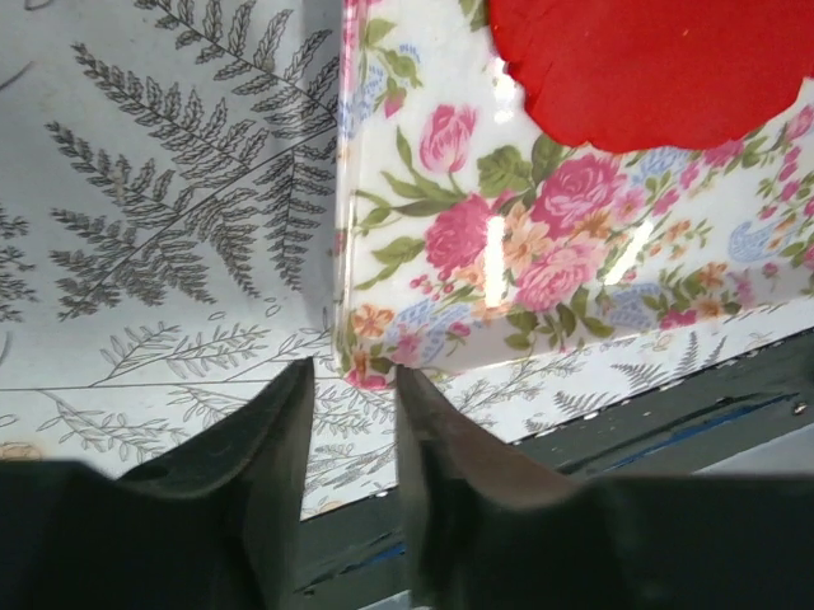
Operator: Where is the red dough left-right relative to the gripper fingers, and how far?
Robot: 8.0 cm right
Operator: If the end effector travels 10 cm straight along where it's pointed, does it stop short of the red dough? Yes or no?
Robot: No
